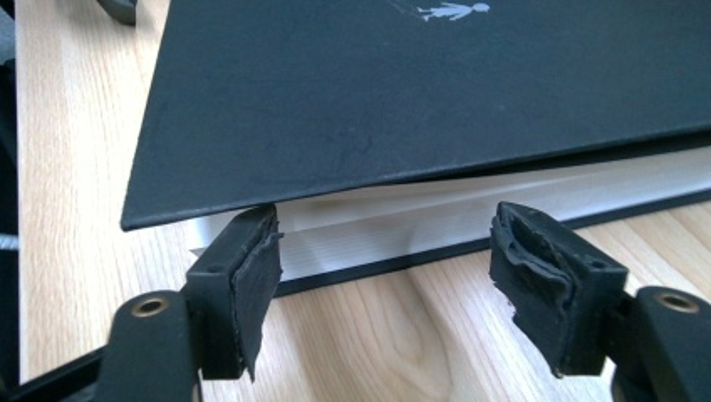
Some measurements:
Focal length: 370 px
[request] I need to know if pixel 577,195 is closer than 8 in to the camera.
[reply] yes
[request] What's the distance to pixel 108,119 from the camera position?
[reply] 170 mm
